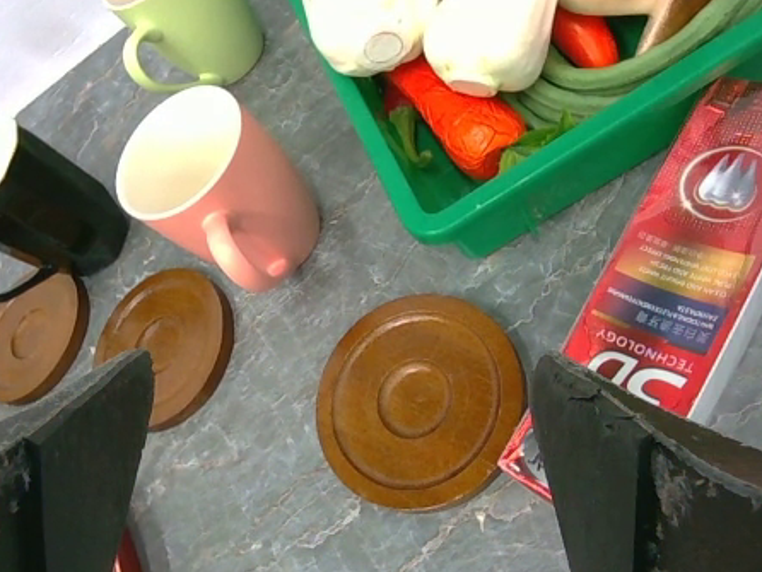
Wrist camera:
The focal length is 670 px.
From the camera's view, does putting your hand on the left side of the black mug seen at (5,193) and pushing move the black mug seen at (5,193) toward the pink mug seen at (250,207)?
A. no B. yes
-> B
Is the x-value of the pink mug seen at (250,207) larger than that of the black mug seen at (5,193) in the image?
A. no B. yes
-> B
